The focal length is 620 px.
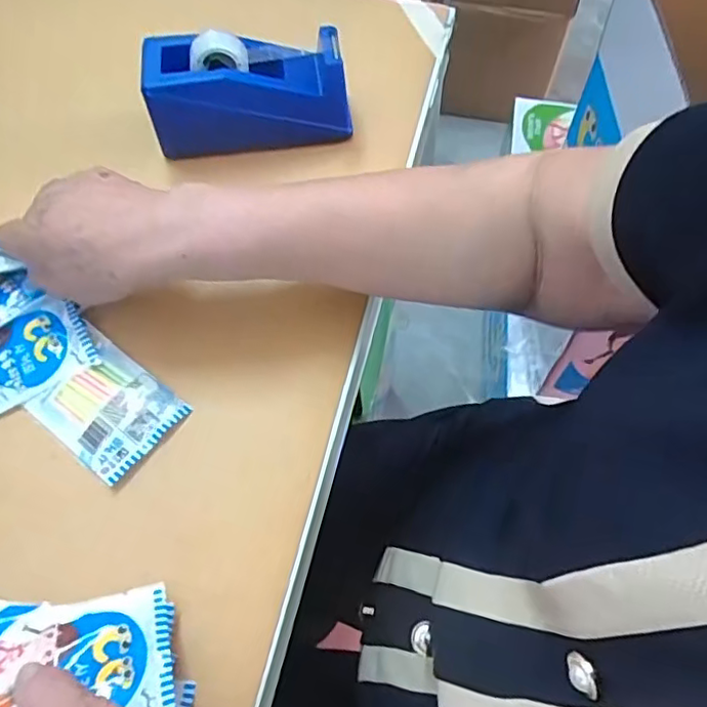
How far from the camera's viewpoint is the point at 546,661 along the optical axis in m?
0.266

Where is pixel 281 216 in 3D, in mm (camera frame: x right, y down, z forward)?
(-41, -77, 348)

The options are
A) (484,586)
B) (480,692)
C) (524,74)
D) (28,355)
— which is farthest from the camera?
(524,74)

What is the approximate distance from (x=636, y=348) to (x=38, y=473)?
0.336m

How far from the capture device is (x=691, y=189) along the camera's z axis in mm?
272

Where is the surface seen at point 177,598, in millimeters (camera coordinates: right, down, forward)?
(-97, 135, 341)

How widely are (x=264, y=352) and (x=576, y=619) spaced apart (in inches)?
9.50

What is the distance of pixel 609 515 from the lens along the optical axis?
229mm

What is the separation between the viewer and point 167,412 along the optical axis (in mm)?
386

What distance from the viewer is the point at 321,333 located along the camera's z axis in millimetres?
406

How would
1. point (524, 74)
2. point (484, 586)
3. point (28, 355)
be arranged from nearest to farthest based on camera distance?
point (484, 586) < point (28, 355) < point (524, 74)

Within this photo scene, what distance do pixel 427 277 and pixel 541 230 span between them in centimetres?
7.0

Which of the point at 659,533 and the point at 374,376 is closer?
the point at 659,533

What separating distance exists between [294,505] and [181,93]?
298 mm

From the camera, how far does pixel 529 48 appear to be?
124.4 centimetres

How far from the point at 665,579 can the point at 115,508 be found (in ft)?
0.952

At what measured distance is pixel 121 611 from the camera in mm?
318

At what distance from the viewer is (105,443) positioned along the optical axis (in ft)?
1.233

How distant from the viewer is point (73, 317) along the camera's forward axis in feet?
1.344

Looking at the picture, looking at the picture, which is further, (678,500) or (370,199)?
(370,199)

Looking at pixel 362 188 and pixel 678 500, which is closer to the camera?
pixel 678 500

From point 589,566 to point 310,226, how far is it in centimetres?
22.4

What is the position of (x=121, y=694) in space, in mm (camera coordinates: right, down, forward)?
(-108, 158, 288)
